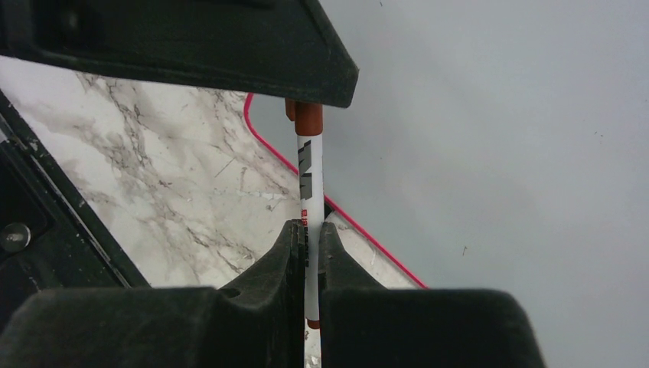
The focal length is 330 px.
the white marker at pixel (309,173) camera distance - 13.2 centimeters.
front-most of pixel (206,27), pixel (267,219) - Pixel (206,27).
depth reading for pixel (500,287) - 27.5 centimeters.
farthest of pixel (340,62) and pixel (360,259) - Pixel (360,259).
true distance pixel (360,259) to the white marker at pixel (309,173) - 24.0 centimeters.
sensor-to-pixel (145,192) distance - 35.6 centimeters.
